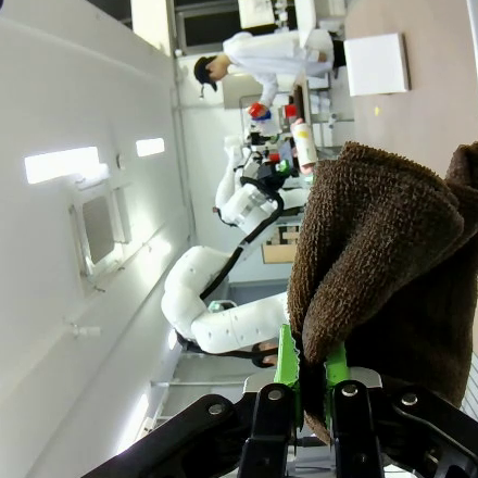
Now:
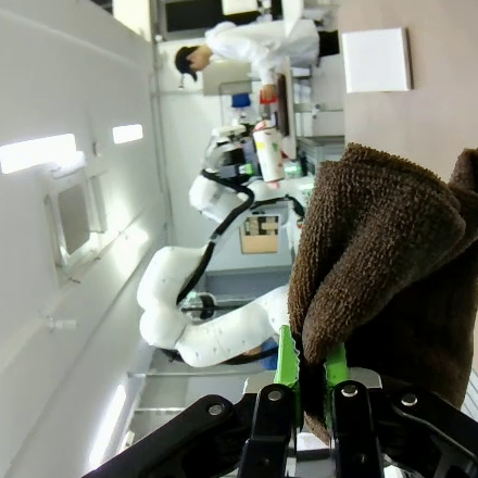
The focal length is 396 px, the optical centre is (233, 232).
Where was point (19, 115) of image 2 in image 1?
[43, 128]
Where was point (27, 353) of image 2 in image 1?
[51, 359]
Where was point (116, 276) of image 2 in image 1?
[140, 286]
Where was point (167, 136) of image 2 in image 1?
[189, 149]
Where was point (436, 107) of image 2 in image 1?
[430, 104]
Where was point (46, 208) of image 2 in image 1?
[70, 217]
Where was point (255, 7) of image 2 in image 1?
[272, 20]
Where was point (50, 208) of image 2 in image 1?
[75, 217]
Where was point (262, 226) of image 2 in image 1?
[283, 235]
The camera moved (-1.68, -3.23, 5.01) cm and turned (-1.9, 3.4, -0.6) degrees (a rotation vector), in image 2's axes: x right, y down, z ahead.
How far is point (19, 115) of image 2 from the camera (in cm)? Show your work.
Match in image 1: (43, 128)
Lens distortion: too large to triangulate
Estimated depth ≈ 228.4 cm
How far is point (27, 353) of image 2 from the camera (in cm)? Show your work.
Match in image 1: (51, 359)
Lens distortion: too large to triangulate
Estimated depth ≈ 224.6 cm
